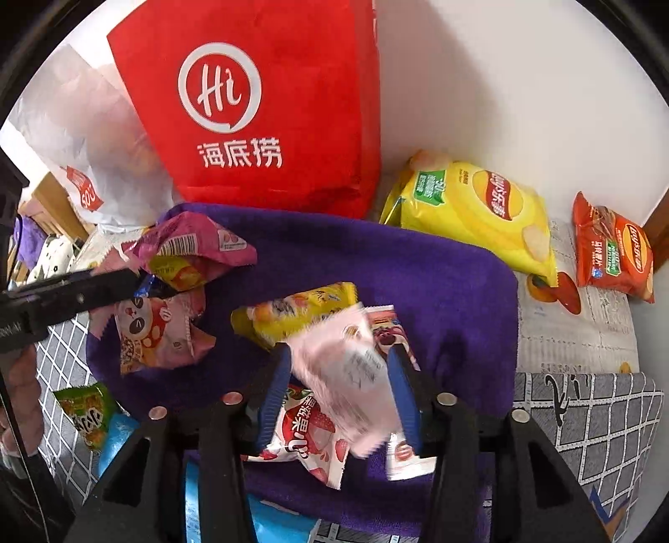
[request] Q: distance between the spot at pixel (472, 170) and the spot at pixel (429, 438)? (Unit: centimetres) Digits only.
[reply] 25.4
[request] Q: distance between the spot at pixel (516, 301) and the spot at pixel (333, 326)? (Unit: centimetres) Digits only.
[reply] 14.6
[request] Q: distance between the spot at pixel (227, 383) and the spot at pixel (555, 356)? (Unit: centimetres) Digits only.
[reply] 27.5
[request] Camera distance of the spot at pixel (227, 383)? (Unit: centimetres) Digits only.
[reply] 17.3
[request] the spot at pixel (472, 170) further than 9 cm from cam
Yes or no?
[reply] Yes
[request] Identify whichever of the spot at pixel (333, 326) and the spot at pixel (181, 132) lies farther from the camera.
[reply] spot at pixel (181, 132)
[request] Estimate how far from the lens the spot at pixel (516, 301) is. (Unit: centimetres) Digits only.
[reply] 17.0
